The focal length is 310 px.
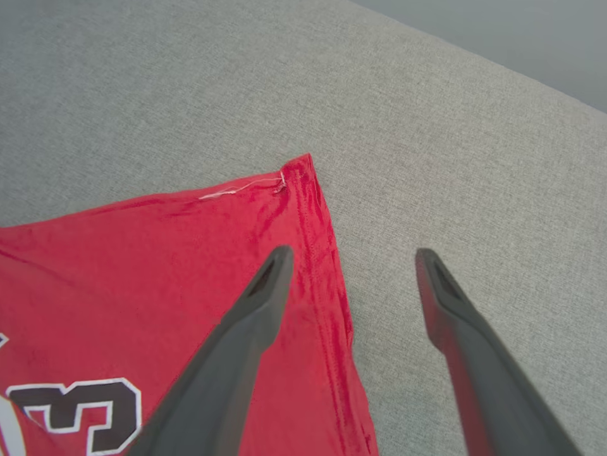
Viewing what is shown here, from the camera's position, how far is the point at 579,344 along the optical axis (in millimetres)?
206

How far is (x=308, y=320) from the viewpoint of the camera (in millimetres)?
215

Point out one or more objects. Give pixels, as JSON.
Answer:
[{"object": "loose white thread", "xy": [229, 191]}]

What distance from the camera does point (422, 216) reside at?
0.233 m

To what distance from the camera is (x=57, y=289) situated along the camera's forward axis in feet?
0.777

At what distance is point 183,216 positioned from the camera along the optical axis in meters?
0.240

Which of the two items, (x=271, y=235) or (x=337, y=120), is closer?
(x=271, y=235)

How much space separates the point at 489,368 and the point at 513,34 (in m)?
0.511

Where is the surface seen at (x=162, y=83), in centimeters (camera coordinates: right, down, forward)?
(-11.7, -12.0, 27.1)

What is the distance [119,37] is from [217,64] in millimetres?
94

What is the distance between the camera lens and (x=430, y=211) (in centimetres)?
23.4

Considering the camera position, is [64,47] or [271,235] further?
[64,47]

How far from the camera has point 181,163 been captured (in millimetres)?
251

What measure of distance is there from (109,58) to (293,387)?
30.7 centimetres

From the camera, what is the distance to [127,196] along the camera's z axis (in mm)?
248

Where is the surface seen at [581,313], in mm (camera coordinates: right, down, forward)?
(213, 66, 211)

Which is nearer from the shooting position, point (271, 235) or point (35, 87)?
point (271, 235)

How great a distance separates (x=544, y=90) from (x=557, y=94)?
15 millimetres
